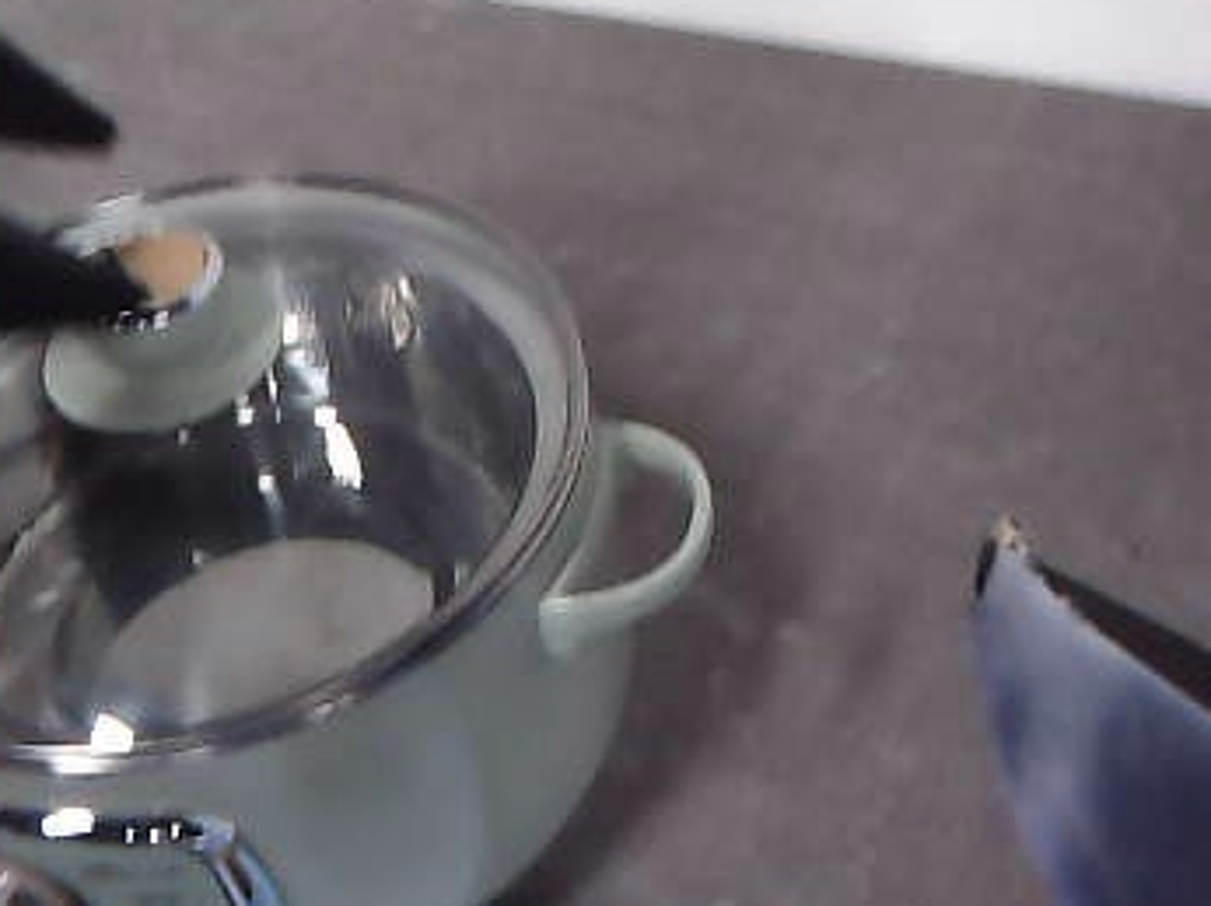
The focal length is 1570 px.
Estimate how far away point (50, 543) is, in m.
0.538
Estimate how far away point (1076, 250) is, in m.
0.676
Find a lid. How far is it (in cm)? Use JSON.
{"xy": [176, 526], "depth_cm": 56.6}
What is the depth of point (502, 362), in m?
0.488
